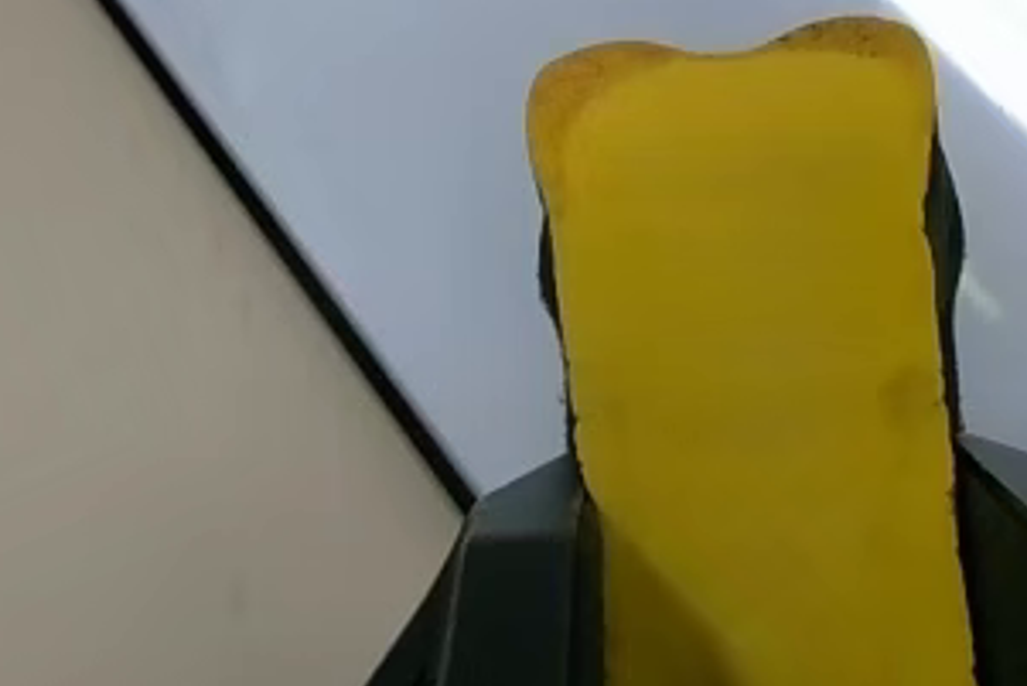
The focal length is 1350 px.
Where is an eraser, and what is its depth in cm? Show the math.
Position in the image: (765, 486)
Edges: (591, 508), (954, 470)
Apparent span = sqrt((954 - 591)**2 + (508 - 470)**2) = 365 px
Actual span ~ 2.4 cm
Distance from the camera = focal length * actual span / apparent span = 1350 * 2.4 / 365 = 8.9 cm
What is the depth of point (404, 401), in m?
0.219
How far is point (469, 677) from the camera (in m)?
0.070
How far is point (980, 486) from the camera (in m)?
0.088
